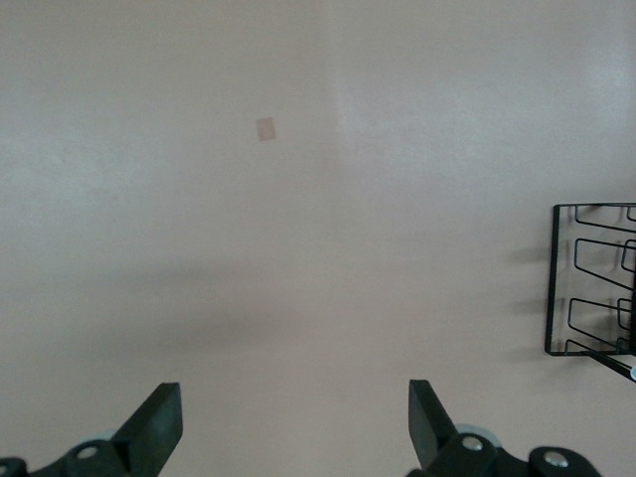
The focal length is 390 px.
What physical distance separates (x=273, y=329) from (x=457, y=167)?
0.355m

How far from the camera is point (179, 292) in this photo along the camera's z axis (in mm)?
563

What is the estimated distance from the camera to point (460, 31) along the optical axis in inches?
20.52

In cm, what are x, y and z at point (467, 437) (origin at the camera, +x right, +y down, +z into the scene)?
(4.1, 5.4, 10.6)

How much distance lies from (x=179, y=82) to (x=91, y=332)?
38.5cm

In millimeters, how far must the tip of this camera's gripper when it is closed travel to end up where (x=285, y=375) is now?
441

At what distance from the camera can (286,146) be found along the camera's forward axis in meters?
0.538

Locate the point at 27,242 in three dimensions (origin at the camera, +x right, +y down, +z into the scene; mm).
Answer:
(-424, 0, 550)

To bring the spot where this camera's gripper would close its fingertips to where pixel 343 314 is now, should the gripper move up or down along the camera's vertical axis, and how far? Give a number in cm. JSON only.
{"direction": "down", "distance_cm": 4.4}

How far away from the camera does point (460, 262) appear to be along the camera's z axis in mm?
563

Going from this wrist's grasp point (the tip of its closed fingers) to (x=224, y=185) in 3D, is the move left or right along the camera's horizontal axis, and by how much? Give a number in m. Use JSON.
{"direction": "left", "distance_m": 0.127}

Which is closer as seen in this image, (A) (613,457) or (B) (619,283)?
(B) (619,283)

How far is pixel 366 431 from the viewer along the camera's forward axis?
595mm

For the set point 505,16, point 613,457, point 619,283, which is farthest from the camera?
point 613,457

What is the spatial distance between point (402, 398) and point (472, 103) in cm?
44.5

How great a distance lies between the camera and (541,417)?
0.595 meters

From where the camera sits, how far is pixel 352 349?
0.578m

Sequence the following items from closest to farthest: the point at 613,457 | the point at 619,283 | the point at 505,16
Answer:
the point at 505,16
the point at 619,283
the point at 613,457

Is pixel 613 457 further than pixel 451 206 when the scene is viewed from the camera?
Yes

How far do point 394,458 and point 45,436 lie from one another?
541 millimetres

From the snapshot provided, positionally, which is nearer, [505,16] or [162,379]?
[505,16]

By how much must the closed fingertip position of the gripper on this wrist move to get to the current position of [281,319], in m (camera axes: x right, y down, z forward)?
(-0.048, 0.051, 0.406)

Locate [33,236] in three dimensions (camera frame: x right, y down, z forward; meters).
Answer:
(-0.414, -0.010, 0.549)

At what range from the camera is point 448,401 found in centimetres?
59.0

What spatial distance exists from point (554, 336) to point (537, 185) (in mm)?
230

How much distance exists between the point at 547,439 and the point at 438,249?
354 millimetres

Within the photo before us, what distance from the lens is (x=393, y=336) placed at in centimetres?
57.6
